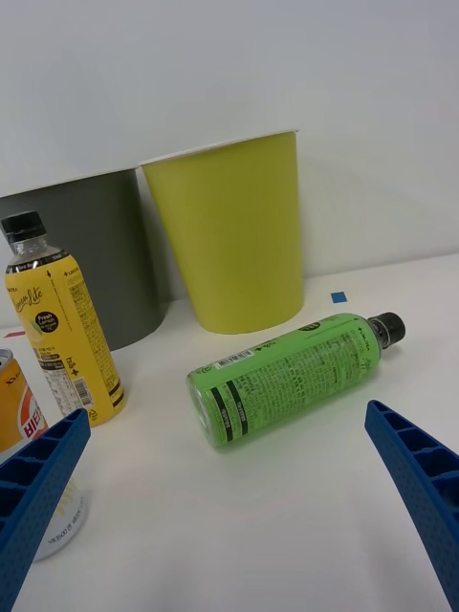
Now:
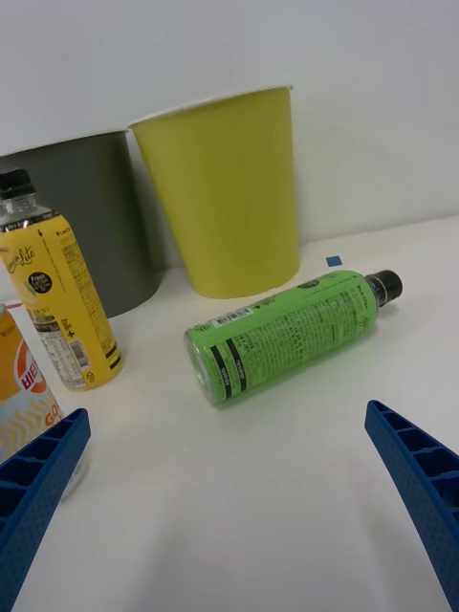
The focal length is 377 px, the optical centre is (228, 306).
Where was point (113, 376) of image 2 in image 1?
[115, 413]
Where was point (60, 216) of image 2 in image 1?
[69, 256]
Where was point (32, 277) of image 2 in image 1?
[39, 317]
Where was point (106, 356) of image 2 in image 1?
[109, 394]
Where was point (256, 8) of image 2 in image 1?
[264, 55]
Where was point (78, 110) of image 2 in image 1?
[91, 147]
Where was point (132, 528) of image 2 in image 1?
[129, 583]
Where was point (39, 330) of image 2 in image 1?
[44, 367]
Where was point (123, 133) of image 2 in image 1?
[133, 170]
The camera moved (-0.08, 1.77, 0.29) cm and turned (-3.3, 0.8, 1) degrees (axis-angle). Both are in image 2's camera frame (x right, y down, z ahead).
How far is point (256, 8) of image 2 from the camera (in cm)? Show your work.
Match in image 1: (264, 55)
Lens distortion: too large to triangulate
Depth ≈ 49.2 cm
